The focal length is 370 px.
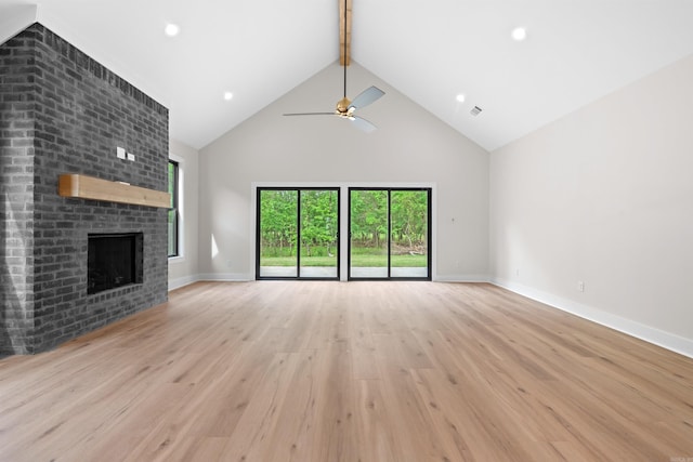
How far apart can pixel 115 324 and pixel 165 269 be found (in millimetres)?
1326

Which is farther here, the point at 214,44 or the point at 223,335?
the point at 214,44

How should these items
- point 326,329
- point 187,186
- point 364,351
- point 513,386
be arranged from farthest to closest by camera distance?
point 187,186, point 326,329, point 364,351, point 513,386

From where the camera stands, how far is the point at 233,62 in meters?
5.40

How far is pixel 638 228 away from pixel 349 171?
4.86m

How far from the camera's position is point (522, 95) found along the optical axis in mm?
5215

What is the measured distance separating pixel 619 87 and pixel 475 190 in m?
3.54

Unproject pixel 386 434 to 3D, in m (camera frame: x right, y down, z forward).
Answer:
(0.20, 1.02, 1.86)

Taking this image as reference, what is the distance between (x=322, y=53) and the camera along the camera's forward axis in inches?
269

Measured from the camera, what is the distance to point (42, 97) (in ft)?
10.5

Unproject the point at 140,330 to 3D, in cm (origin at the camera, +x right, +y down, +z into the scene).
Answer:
(-209, 101, 378)

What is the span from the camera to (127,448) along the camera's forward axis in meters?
1.74

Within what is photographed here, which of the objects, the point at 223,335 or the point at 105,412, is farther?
the point at 223,335

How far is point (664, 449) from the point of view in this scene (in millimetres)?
1751

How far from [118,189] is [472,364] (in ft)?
12.7

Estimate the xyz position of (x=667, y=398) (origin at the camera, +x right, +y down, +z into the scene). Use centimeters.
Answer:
(198, 104, 230)

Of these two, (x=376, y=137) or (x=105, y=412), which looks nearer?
(x=105, y=412)

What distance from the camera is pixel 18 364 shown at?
9.30 ft

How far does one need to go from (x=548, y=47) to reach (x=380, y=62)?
333 centimetres

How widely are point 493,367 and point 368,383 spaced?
1.00m

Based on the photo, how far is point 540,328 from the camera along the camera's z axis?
3.98 meters

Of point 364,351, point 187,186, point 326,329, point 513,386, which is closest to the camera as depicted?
point 513,386

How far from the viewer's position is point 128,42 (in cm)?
396
